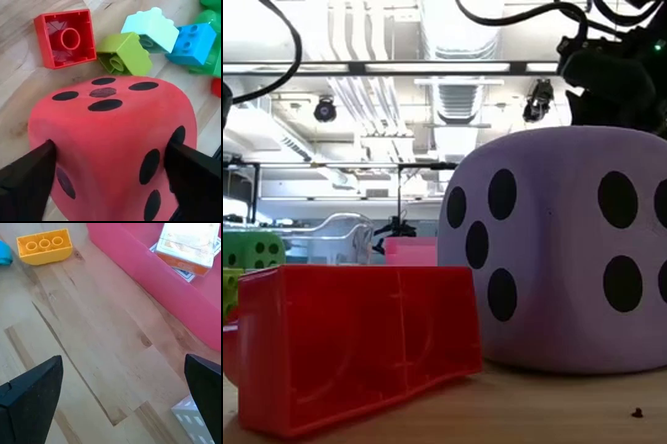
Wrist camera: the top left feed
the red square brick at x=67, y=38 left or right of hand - left
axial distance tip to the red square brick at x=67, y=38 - 4.1 cm
